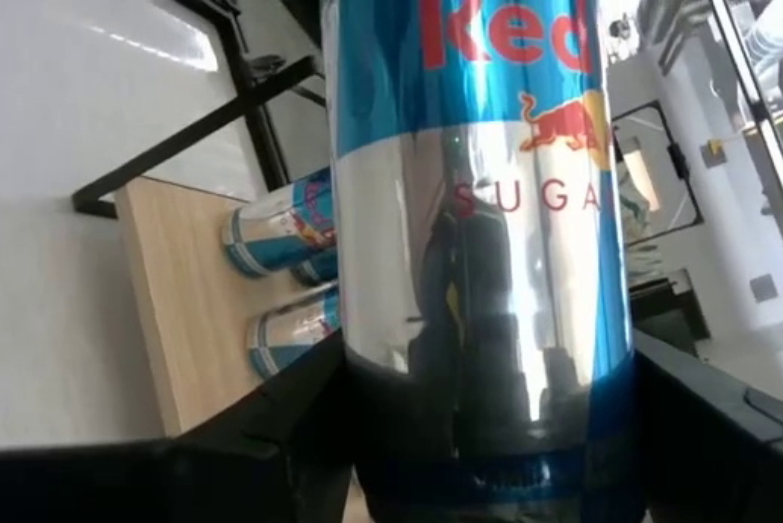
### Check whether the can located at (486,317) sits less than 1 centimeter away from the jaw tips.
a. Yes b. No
b. No

